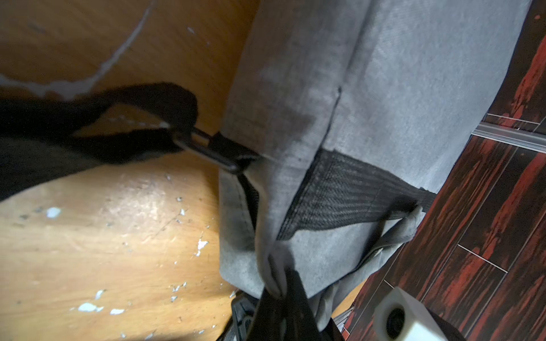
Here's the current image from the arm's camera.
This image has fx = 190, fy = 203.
pixel 49,136 distance from lens (inches) = 2.5
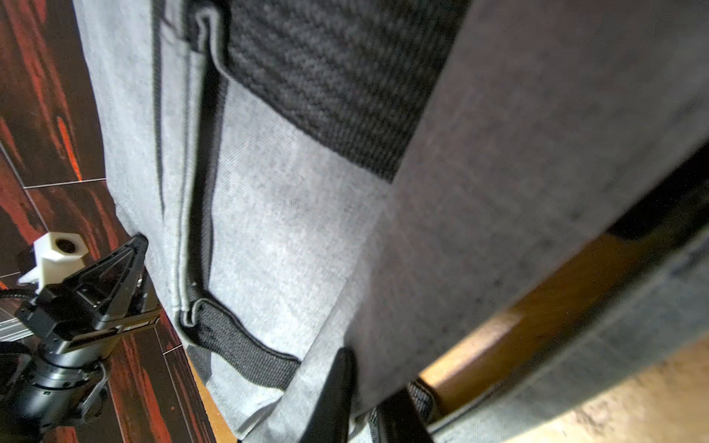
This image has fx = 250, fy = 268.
pixel 206,102 distance from lens (inches) = 3.2
